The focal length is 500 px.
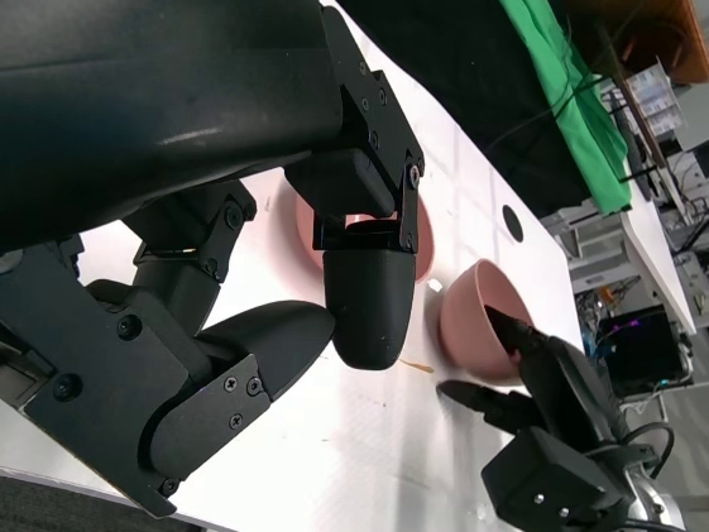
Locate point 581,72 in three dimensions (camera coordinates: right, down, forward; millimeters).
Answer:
(472, -402, 1033)

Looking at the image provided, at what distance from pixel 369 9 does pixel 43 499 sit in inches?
33.56

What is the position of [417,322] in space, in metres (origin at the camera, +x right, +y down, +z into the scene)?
(0.054, 0.049, 0.430)

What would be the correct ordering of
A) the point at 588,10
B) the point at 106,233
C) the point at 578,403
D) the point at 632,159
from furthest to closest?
the point at 632,159 → the point at 588,10 → the point at 578,403 → the point at 106,233

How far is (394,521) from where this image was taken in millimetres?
326

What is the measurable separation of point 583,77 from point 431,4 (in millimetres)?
425

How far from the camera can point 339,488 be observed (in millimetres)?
300

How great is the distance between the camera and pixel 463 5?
756 millimetres

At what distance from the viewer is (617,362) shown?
2.40 metres

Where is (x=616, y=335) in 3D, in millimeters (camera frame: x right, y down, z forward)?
(1277, 340, 2439)

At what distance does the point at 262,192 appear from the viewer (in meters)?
0.34

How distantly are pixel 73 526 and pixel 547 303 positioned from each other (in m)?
0.74

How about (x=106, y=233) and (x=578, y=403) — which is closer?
(x=106, y=233)

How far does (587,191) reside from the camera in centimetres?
107.7

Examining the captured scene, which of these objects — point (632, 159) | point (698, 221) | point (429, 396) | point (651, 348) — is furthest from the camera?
point (698, 221)

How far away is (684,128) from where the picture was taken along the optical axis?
54.28 inches

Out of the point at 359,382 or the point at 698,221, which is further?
the point at 698,221

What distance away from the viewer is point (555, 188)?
3.521 feet

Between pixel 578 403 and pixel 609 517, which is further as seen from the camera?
pixel 578 403

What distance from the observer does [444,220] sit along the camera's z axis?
542 millimetres

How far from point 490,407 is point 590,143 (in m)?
0.77

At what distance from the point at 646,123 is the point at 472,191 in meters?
0.59

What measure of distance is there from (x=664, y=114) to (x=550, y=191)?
259 millimetres
